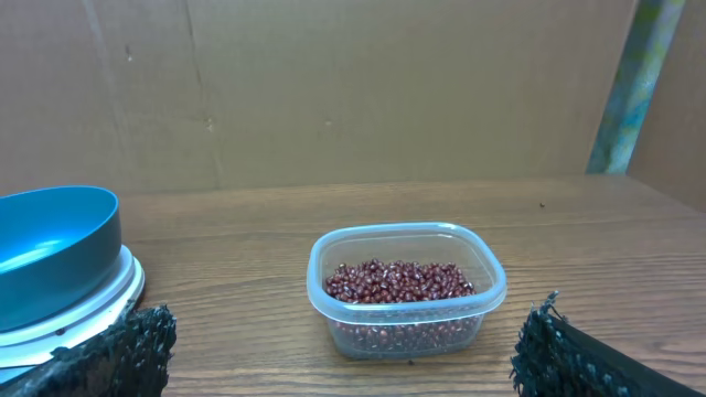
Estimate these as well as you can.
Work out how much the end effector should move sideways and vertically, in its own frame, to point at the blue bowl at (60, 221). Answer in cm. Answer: In the gripper frame, pointing the fingers straight at the blue bowl at (60, 221) calls for a shift of 31.6 centimetres to the left and 11.2 centimetres down.
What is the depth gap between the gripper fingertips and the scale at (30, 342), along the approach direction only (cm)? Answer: To be level with the scale at (30, 342), the gripper must still advance 14.3 centimetres.
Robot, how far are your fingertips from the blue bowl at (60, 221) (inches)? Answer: Right now, the blue bowl at (60, 221) is 16.8 inches from the gripper tips.
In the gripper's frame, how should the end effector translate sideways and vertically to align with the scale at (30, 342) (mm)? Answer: To center the scale at (30, 342) on the tool axis, the gripper moves 264 millimetres to the left and 159 millimetres down.
